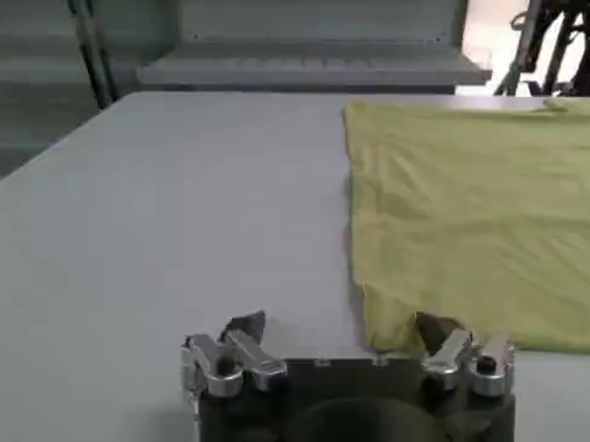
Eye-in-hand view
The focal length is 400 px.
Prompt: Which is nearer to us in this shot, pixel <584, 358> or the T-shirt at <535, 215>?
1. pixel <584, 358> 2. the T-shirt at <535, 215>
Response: 1

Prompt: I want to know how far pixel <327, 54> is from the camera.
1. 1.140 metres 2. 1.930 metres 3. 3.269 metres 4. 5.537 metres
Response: 1

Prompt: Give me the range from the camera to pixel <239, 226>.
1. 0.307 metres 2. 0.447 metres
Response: 1

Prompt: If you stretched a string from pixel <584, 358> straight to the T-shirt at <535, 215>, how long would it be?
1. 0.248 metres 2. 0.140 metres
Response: 2

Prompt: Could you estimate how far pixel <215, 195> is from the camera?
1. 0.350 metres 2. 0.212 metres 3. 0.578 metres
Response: 1

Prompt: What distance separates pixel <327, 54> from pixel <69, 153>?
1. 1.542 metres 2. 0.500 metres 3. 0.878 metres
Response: 3

